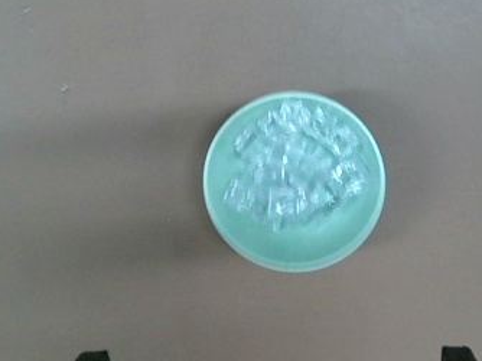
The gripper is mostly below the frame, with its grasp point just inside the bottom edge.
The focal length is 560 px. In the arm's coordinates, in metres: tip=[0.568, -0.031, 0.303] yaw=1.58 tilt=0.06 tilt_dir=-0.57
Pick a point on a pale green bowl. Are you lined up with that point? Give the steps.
Pale green bowl: at (308, 247)
Spot straight below the gripper: (307, 174)
Error right in the picture ≈ -0.001 m
Error up in the picture ≈ -0.057 m
Picture right, in the arm's axes = (cos(yaw), sin(yaw)) = (cos(1.58), sin(1.58)) = (-0.009, 1.000)
Picture up, in the arm's axes = (-sin(yaw), cos(yaw)) = (-1.000, -0.009)
Move = error right * picture right + error up * picture up = -0.001 * (-0.009, 1.000) + (-0.057) * (-1.000, -0.009) = (0.057, 0.000) m
Target = tip + move = (0.568, -0.031) + (0.057, 0.000) = (0.625, -0.031) m
Distance to move = sqrt(0.057^2 + 0.000^2) = 0.057 m
Lined up (within 0.02 m)? 0.057 >= 0.02, so no
